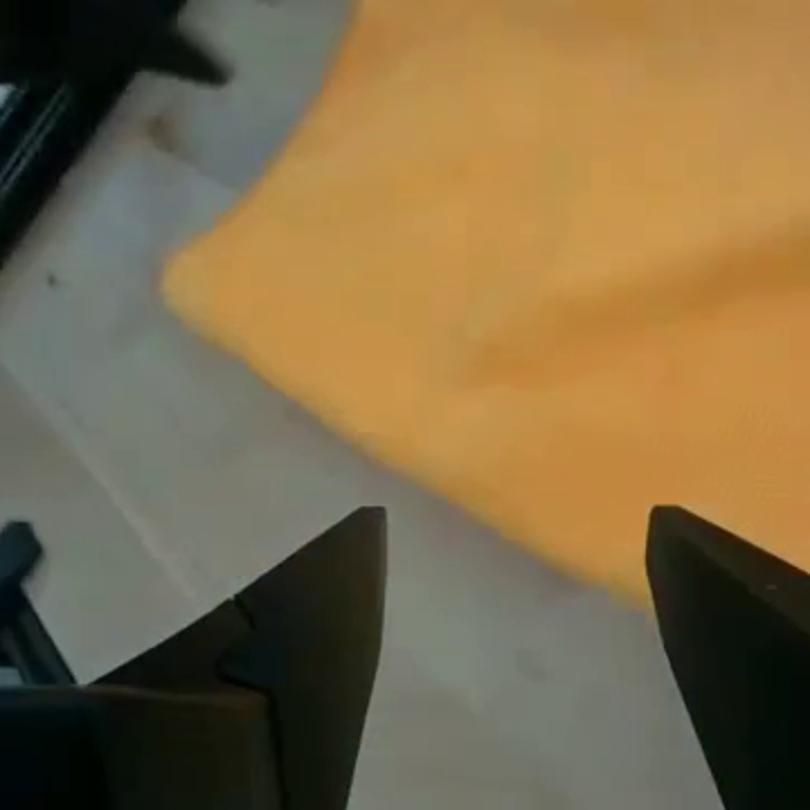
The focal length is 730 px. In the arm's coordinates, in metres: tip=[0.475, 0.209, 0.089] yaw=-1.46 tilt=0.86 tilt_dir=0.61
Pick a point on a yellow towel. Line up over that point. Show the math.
Yellow towel: at (727, 257)
Going straight down, the gripper lands at: (685, 597)
Gap right in the picture ~ 0.023 m
Gap up in the picture ~ 0.091 m
Picture right, in the arm's axes = (cos(yaw), sin(yaw)) = (cos(-1.46), sin(-1.46)) = (0.111, -0.994)
Picture up, in the arm's axes = (-sin(yaw), cos(yaw)) = (0.994, 0.111)
Move = gap right * picture right + gap up * picture up = 0.023 * (0.111, -0.994) + 0.091 * (0.994, 0.111) = (0.093, -0.013) m
Target = tip + move = (0.475, 0.209) + (0.093, -0.013) = (0.568, 0.196) m
Distance to move = sqrt(0.093**2 + (-0.013)**2) = 0.094 m
Already lined up (within 0.02 m)? 0.094 >= 0.02, so no
